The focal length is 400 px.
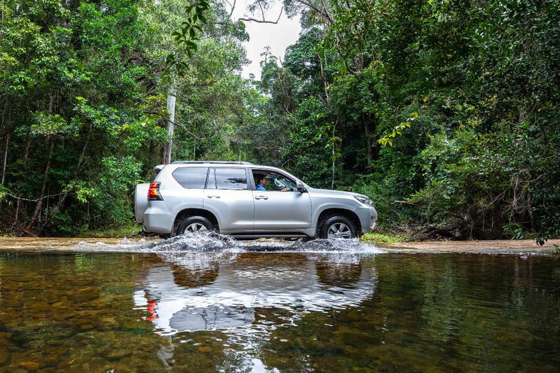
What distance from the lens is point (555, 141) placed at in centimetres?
439

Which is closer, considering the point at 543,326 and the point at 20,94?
the point at 543,326

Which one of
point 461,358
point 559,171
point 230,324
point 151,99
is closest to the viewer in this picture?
point 461,358

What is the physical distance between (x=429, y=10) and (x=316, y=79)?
842 inches

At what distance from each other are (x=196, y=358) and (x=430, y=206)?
12.9 metres

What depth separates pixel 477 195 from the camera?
11571 millimetres

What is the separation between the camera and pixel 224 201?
840 centimetres

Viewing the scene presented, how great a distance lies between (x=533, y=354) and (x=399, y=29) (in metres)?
3.85

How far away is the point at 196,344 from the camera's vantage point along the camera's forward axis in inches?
89.4

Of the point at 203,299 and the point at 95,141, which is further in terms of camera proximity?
the point at 95,141

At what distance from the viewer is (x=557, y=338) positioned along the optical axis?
8.31ft

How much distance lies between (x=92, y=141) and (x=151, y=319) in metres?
12.9

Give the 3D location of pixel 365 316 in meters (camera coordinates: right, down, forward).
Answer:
(0.63, 0.96, 2.96)

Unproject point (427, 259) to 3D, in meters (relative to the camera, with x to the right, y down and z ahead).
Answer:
(2.43, 1.22, 6.75)

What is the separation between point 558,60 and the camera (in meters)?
4.07

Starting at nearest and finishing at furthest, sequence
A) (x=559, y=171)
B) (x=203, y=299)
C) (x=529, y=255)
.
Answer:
(x=203, y=299)
(x=559, y=171)
(x=529, y=255)

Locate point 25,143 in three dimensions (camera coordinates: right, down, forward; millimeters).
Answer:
(-9104, -1532, 13869)

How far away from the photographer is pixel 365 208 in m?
8.92

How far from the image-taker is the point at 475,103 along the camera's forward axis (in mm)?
4992

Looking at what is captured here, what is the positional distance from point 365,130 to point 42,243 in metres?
17.9

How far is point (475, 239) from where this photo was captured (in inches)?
477

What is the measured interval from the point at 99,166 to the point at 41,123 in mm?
2507
